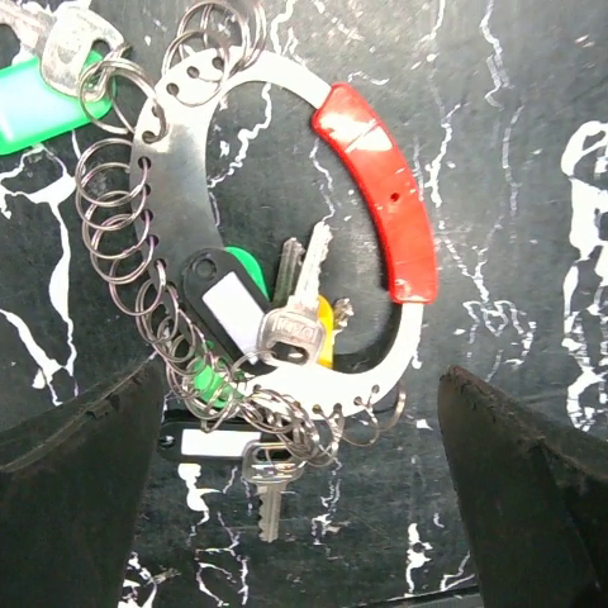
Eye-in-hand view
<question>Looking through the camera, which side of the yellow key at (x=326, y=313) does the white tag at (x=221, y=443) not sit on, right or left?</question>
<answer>Right.</answer>
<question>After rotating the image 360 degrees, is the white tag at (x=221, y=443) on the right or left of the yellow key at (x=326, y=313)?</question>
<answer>Left.</answer>
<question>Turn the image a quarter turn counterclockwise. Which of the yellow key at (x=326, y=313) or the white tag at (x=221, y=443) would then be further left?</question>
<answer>The yellow key.</answer>
